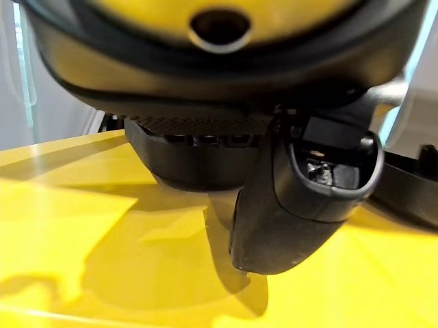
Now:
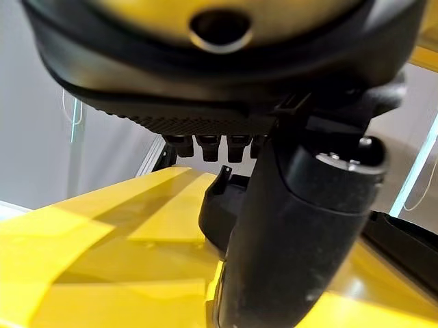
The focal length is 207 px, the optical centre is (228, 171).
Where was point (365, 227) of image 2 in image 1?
hidden
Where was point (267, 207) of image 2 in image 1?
on the gripper
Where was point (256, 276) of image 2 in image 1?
on the gripper
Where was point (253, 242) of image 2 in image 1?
on the gripper
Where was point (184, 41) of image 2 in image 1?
on the gripper
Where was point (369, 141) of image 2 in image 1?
on the gripper
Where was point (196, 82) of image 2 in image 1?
on the gripper
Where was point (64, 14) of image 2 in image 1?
on the gripper
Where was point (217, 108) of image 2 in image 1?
on the gripper
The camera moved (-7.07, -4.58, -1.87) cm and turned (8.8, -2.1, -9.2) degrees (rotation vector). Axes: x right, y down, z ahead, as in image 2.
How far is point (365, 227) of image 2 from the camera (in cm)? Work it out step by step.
Same point in image 1: hidden, so can't triangulate
Depth ≈ 24.1 cm
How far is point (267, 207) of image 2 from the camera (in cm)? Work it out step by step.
Same point in image 1: it moves with the camera, so can't triangulate
Depth ≈ 6.3 cm
